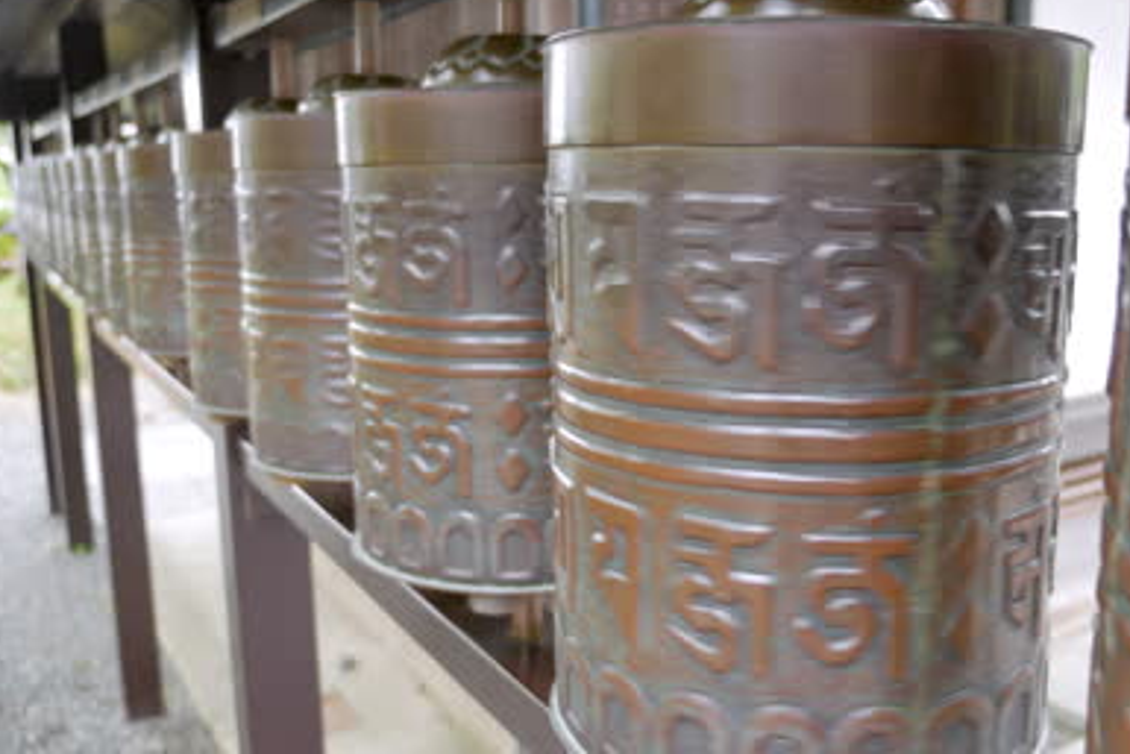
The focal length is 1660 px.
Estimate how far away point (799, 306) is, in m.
0.834
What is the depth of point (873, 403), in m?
0.843
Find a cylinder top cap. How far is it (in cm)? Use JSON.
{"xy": [817, 86], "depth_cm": 80.9}
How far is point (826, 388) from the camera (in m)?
0.842
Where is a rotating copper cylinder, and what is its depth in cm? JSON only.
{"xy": [453, 324], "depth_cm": 114.2}
